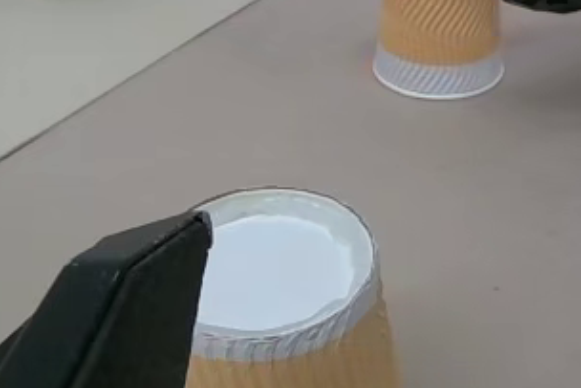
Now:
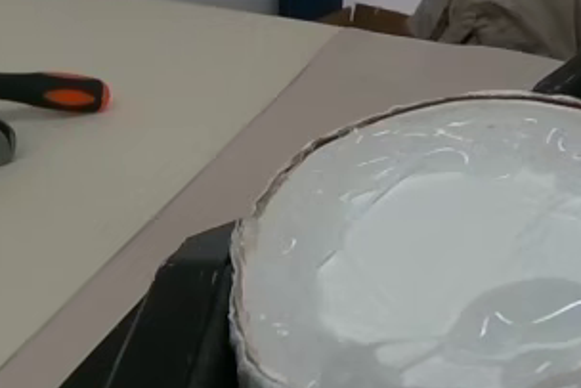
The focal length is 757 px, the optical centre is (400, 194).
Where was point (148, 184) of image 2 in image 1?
out of view
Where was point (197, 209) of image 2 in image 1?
[276, 10]
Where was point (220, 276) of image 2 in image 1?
on the gripper
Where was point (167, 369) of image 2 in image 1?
on the gripper
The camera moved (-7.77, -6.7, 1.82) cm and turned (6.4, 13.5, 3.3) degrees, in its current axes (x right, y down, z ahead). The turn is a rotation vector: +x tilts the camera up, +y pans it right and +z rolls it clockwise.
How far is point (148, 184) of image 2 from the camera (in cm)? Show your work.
In image 1: out of view, so can't triangulate
Depth ≈ 46.4 cm
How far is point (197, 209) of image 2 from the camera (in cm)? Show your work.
In image 1: (276, 10)
Lens distortion: small
Without the rotation = (276, 10) rotated by (-6.4, -13.5, -3.3) degrees = (78, 101)
Disparity in x = 78 - 197 = -119 px
Pixels from centre = 78 - 400 = -322 px
Depth = (focal length · move right - pixels from centre · move ahead) / disparity = (757 · (-7.77) - (-322) · 1.82) / (-119) = (-5881.89 - (-586.04)) / (-119) = -5295.85 / (-119) = 44.5 cm
